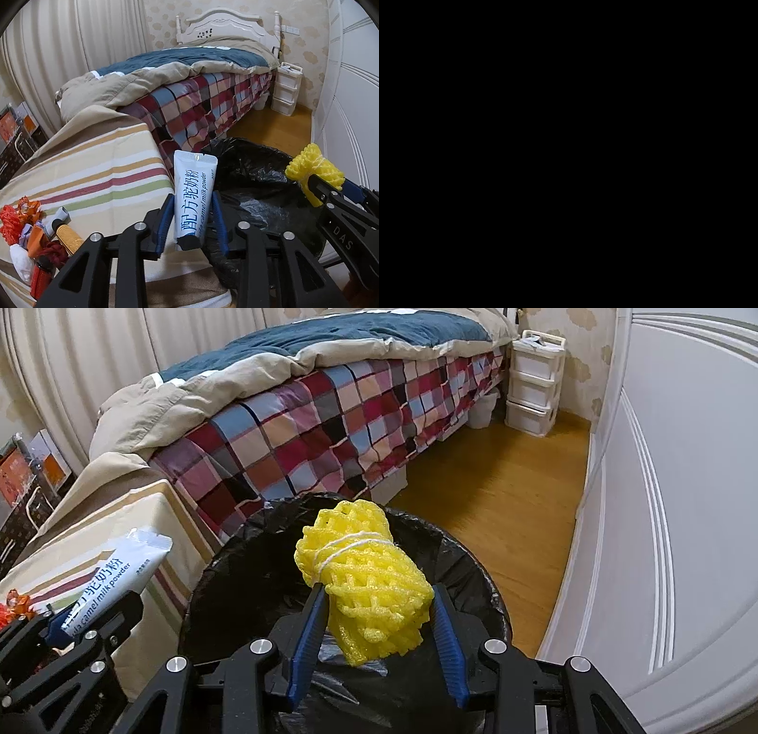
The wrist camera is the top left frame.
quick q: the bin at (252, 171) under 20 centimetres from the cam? no
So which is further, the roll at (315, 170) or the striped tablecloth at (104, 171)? striped tablecloth
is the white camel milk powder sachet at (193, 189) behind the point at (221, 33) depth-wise no
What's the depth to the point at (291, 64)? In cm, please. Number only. 123.1
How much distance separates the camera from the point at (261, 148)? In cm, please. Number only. 28.8
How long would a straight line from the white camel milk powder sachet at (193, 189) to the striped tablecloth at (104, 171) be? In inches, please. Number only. 5.6
